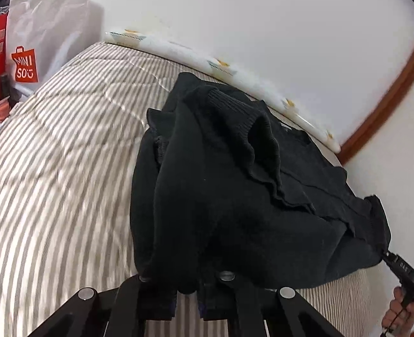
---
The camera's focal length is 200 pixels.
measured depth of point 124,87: 25.5 cm
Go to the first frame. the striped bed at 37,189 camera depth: 11.3 cm
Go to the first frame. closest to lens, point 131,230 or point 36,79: point 131,230
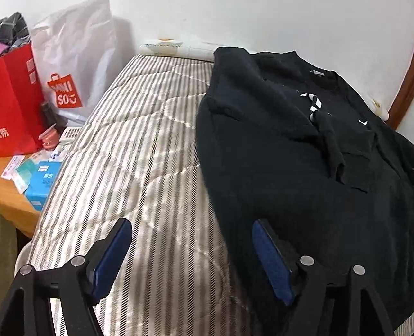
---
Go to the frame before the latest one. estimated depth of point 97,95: 22.0 cm
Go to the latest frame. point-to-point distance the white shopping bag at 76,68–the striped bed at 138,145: 28.2 cm
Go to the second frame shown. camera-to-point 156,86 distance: 29.4 cm
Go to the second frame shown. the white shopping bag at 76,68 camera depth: 30.5 cm
